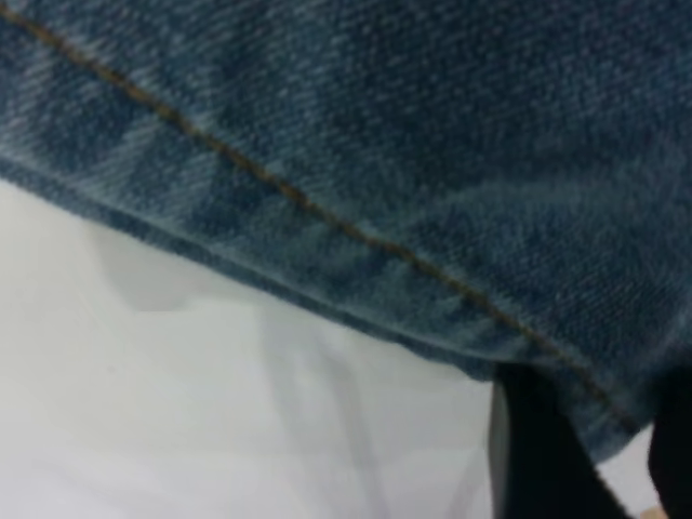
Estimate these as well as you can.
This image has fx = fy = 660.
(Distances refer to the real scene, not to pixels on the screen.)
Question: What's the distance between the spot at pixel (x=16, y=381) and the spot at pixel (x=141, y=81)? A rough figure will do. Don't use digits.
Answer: Nine centimetres.

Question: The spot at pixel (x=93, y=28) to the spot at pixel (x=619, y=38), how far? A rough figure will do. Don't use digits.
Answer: Six centimetres.

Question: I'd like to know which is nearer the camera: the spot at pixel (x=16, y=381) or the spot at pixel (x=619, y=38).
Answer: The spot at pixel (x=619, y=38).

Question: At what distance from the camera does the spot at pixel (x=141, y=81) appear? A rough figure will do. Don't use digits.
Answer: Seven centimetres.

